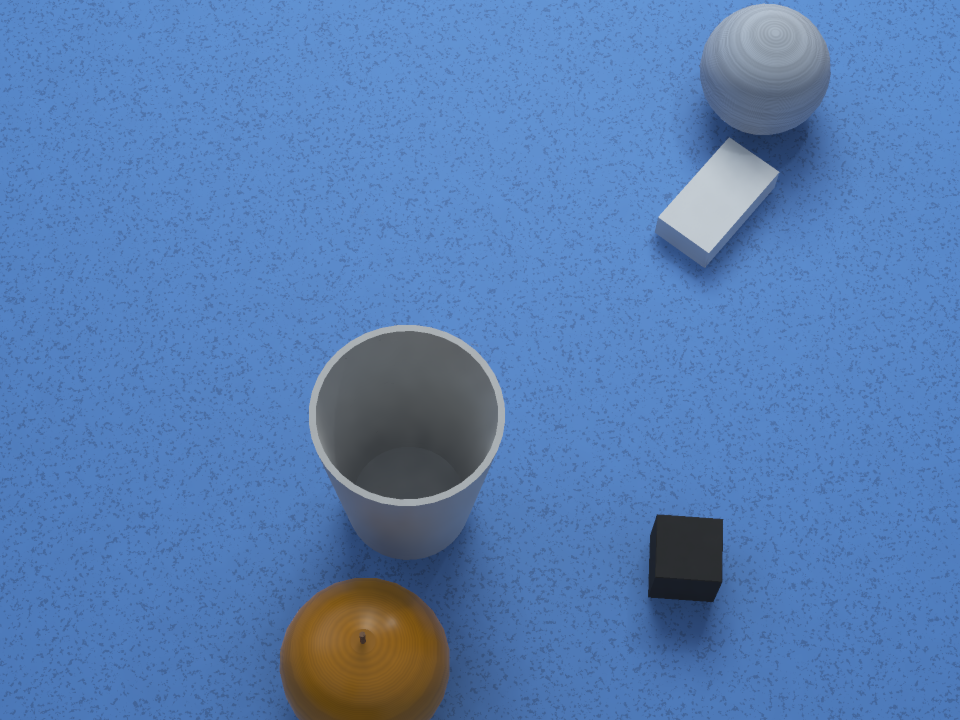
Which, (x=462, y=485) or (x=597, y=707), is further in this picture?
(x=597, y=707)

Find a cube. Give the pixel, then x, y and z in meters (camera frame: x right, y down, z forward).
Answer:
(685,558), at (0.094, 0.091, 0.901)

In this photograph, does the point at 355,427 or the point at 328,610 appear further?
the point at 355,427

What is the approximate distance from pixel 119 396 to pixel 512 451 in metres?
0.19

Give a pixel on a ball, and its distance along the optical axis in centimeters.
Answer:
[765,69], 97.6 centimeters

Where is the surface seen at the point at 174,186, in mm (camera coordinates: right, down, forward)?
(-157, -89, 1009)

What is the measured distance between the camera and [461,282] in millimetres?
991

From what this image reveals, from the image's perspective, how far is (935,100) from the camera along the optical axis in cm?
104.3

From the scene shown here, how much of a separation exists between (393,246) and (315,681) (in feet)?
0.83

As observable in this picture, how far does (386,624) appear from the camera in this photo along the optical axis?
0.84 meters

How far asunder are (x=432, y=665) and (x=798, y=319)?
0.897ft

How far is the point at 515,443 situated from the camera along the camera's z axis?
95.5 centimetres

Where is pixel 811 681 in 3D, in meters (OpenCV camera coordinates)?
(0.154, 0.149, 0.910)

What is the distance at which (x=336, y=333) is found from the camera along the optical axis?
97.7 centimetres

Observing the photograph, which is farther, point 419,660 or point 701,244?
point 701,244

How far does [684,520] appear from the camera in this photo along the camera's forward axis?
0.91m

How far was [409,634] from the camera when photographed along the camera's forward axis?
0.85 m

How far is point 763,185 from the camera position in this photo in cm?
100.0

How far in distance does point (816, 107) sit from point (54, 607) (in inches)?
17.80
